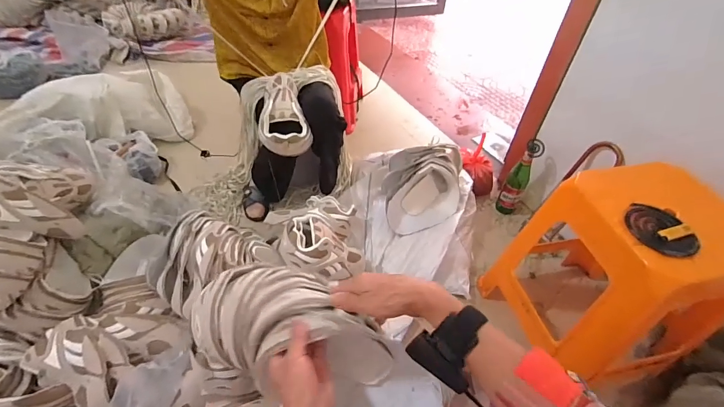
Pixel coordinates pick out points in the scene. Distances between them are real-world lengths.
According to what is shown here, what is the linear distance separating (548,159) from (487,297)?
1.785 ft

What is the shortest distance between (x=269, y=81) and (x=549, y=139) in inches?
37.26

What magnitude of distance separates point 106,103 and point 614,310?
5.779 feet

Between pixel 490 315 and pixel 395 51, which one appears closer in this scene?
pixel 490 315

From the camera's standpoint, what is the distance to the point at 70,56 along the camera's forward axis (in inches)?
75.34

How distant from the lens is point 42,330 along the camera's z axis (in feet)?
2.564

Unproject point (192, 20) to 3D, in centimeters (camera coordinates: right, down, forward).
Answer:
(-110.9, -119.6, 236.0)

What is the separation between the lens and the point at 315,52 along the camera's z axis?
49.88 inches

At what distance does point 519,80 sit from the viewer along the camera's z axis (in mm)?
2284

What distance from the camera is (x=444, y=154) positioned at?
1184 mm

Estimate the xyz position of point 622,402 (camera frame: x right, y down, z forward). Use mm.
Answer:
(691, 527, 955)

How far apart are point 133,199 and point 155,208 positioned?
2.73 inches

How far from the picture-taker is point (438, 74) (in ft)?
7.316

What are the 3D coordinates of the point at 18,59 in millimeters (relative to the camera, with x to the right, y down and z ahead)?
(-1669, -701, 1751)

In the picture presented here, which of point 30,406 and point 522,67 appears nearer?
point 30,406

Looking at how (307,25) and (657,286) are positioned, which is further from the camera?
(307,25)

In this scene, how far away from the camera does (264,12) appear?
1.093m

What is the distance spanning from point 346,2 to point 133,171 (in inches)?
41.00

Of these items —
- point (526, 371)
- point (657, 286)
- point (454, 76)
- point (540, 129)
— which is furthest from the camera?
point (454, 76)

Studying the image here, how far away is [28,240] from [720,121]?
1639 millimetres

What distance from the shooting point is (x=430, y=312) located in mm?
372

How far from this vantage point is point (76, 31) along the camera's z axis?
187.9cm

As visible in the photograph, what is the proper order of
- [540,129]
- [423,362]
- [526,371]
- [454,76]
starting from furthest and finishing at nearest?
1. [454,76]
2. [540,129]
3. [423,362]
4. [526,371]
